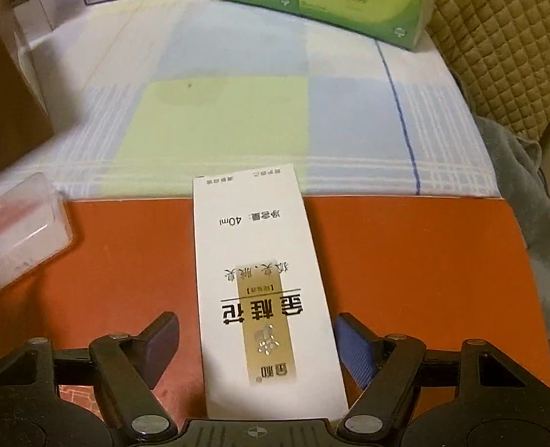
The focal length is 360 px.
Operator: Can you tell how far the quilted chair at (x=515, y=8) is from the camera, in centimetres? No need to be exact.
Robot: The quilted chair at (x=515, y=8) sits 42 centimetres from the camera.
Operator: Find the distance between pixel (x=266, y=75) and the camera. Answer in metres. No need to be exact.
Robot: Measured from the camera, pixel (x=266, y=75) is 0.30 metres away.
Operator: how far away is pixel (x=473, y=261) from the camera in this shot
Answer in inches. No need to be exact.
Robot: Relative to the camera, pixel (x=473, y=261) sits at a depth of 8 inches.
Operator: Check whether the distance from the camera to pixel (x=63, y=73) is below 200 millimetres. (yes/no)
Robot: no
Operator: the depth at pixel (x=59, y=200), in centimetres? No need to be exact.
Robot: Pixel (x=59, y=200) appears at a camera distance of 24 centimetres.
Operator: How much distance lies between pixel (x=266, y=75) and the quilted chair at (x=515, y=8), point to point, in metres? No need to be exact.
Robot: A string stretched from pixel (x=266, y=75) to the quilted chair at (x=515, y=8) would measure 0.47 metres.
